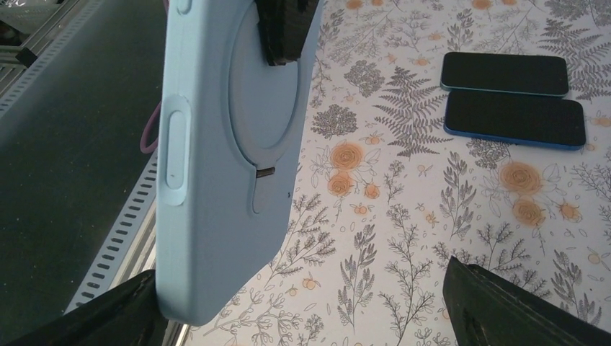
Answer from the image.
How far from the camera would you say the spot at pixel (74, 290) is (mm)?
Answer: Roughly 359 millimeters.
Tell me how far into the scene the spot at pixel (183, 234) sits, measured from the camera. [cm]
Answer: It's 7.7 centimeters away.
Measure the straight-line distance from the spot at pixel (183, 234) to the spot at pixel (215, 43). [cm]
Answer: Around 4.7 centimeters.
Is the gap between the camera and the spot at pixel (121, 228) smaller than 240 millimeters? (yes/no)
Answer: No.
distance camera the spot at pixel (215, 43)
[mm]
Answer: That's 73 millimeters.
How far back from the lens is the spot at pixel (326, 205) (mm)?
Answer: 363 millimeters or so.
